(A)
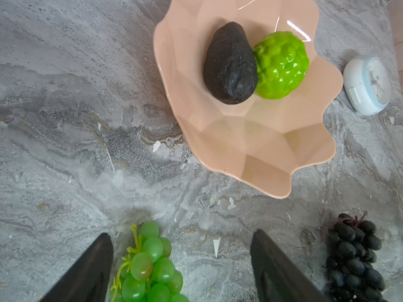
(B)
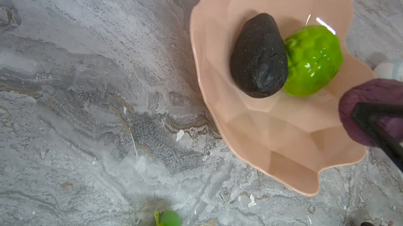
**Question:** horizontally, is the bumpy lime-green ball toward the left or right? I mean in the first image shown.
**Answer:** right

